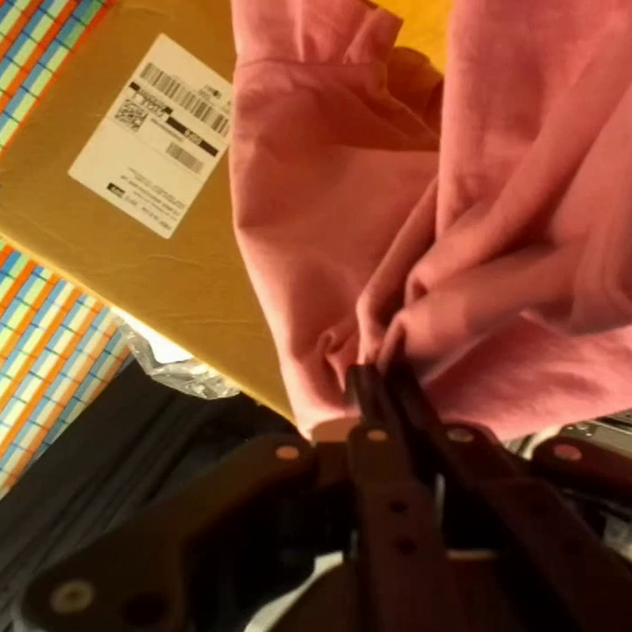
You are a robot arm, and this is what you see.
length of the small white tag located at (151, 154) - 6 inches
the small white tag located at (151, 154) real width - 4 inches
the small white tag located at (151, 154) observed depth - 22 inches
